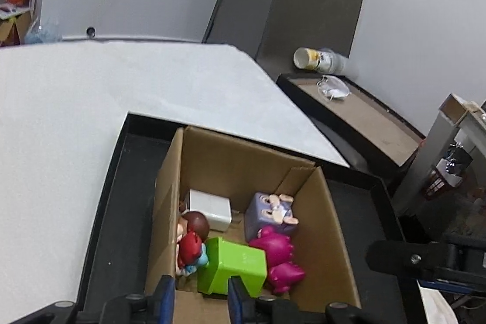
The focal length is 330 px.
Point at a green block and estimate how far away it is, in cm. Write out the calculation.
Position in the image: (229, 258)
Opposite edges: (207, 264), (265, 279)
Size in the image = √((265 - 207)² + (279 - 264)²) = 60 px
True size ≈ 5.3 cm
Depth = focal length × true size / size in the image = 330 × 5.3 / 60 = 29.1 cm
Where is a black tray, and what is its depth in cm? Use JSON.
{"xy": [115, 264], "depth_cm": 29.5}
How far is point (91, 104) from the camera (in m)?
0.442
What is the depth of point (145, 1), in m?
1.349
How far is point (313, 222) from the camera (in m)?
0.311
